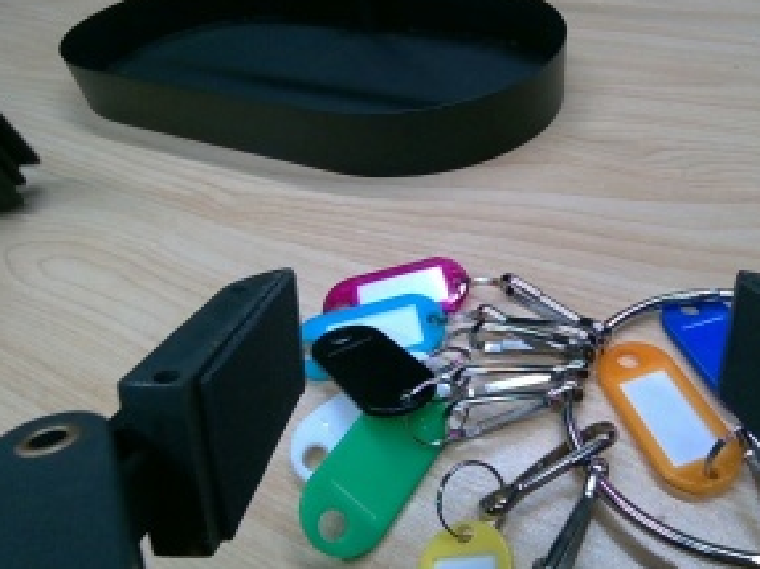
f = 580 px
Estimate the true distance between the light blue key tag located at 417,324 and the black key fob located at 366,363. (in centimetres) 2.5 cm
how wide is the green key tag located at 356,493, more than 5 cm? no
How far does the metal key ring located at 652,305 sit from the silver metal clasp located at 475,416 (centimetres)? 6.5 cm
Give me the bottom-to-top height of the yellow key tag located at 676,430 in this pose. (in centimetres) 1.5 cm
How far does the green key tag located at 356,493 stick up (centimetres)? 1.5 cm
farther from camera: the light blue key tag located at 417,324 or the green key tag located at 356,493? the light blue key tag
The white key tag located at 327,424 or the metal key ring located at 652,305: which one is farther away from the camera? the metal key ring
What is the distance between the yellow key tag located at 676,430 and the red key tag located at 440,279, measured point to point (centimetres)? 8.3 cm
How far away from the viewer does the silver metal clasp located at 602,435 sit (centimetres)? 14.0 cm
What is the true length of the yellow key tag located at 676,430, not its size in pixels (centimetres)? 4.7 cm
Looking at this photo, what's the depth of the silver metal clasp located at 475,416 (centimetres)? 15.6 cm
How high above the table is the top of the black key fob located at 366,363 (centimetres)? 2.0 cm
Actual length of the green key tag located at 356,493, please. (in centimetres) 3.7 cm
